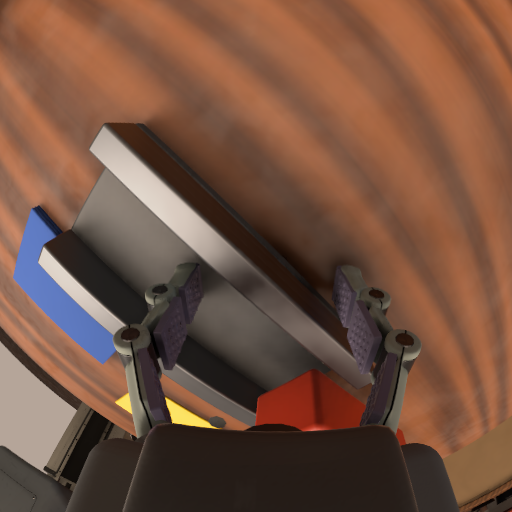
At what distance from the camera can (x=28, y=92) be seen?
0.11m

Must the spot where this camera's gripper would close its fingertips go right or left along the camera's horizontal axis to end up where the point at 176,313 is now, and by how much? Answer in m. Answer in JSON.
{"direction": "left", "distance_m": 0.041}

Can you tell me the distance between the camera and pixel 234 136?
0.13 m

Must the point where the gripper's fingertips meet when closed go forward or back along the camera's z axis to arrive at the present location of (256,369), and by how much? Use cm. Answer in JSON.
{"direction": "forward", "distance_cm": 4.2}

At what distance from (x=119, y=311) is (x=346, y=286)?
0.412ft

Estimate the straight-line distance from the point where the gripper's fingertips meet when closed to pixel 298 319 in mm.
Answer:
23

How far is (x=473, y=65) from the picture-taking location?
0.09 m

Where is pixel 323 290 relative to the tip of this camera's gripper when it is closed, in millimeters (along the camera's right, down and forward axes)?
(35, 2, 21)

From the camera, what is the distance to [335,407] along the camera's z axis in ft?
0.38

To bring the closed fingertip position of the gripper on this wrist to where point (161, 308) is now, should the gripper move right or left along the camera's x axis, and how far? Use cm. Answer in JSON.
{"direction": "left", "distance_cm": 4.6}

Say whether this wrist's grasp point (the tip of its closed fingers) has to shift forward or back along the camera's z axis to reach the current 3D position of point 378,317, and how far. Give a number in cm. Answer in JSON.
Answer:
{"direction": "back", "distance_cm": 3.9}

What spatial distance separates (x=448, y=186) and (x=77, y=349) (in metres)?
0.33

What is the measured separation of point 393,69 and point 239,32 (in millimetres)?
81

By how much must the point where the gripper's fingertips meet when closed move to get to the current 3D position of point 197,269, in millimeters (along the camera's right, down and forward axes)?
(-38, -12, 4)

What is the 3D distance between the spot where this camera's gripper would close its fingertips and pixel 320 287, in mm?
39

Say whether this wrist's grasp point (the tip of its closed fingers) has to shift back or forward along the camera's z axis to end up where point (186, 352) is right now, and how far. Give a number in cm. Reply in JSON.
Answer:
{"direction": "forward", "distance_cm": 1.9}

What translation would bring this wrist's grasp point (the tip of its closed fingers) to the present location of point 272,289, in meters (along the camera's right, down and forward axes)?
(0.001, -0.005, -0.021)

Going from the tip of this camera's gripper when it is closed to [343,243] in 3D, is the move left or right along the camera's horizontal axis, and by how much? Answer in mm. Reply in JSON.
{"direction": "right", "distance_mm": 43}

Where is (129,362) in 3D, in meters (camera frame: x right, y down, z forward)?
(-0.046, 0.039, 0.084)

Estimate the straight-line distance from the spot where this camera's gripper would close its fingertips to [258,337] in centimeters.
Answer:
4.3
